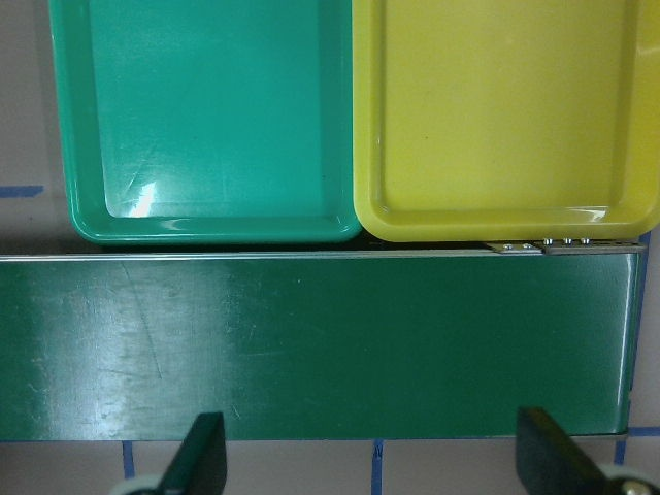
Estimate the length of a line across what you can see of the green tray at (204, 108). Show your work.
Physical size ≈ 23.8 cm
Edge pixels: (61, 122), (351, 119)
Size in the image = √((351 - 61)² + (122 - 119)²) = 290 px
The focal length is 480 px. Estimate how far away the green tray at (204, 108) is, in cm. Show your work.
Distance = focal length · physical size / size in the image = 480 · 23.8 / 290 = 39.4 cm
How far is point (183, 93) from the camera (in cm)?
40.8
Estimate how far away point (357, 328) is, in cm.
37.3
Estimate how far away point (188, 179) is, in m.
0.422
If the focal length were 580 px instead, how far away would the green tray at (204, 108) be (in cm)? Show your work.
Distance = focal length · physical size / size in the image = 580 · 23.8 / 290 = 47.6 cm
